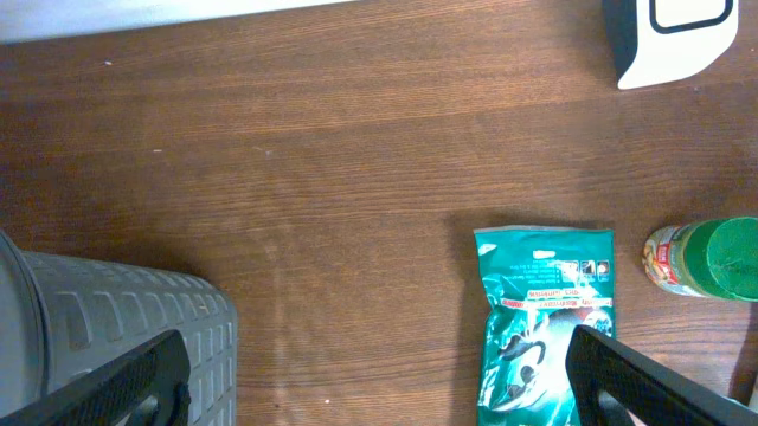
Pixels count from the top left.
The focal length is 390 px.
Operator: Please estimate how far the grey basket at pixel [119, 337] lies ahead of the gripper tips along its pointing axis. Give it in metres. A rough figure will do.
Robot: 0.08 m
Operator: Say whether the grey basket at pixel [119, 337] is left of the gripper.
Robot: Yes
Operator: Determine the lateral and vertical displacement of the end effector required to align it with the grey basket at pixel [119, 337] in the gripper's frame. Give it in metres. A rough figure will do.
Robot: Left by 0.13 m / down by 0.07 m
